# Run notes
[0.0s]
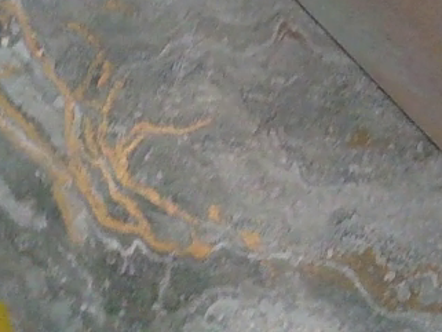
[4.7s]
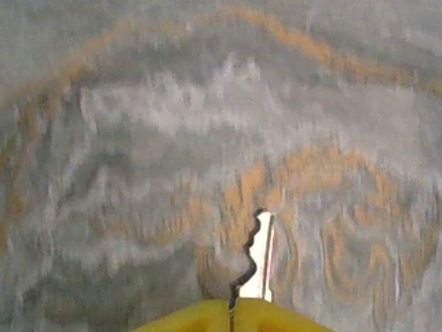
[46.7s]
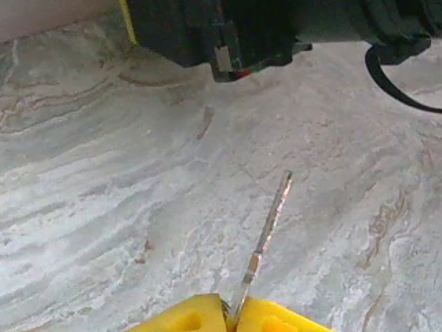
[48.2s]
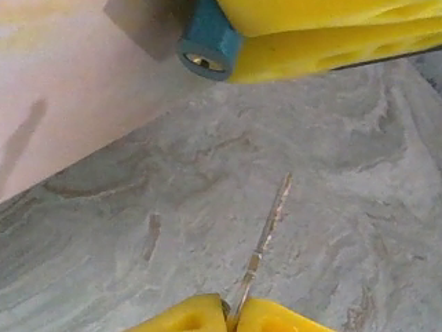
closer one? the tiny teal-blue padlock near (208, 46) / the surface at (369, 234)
the tiny teal-blue padlock near (208, 46)
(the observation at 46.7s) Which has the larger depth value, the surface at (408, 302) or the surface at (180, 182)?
the surface at (408, 302)
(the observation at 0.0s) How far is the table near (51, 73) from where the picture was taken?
5.3 inches
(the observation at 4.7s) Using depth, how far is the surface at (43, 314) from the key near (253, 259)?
1.5 inches
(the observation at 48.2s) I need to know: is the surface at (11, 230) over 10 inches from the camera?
no
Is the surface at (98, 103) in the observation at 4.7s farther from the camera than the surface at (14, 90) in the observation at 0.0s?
no
